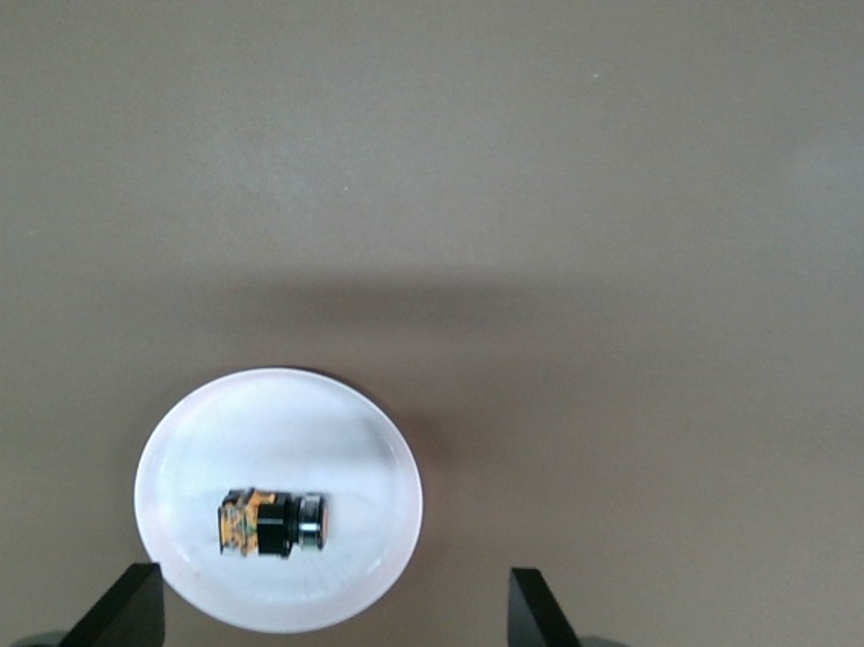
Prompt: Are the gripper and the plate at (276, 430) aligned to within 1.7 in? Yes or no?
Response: no

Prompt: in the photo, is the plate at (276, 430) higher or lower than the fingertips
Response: higher

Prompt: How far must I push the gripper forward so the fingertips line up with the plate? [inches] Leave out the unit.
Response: 8.7

